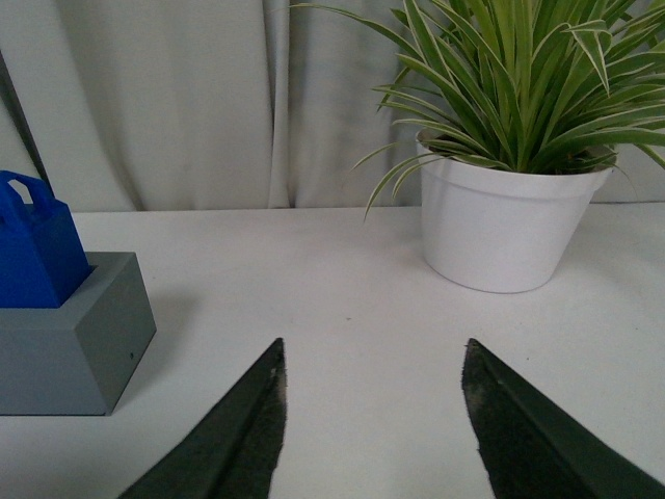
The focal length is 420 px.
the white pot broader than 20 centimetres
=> No
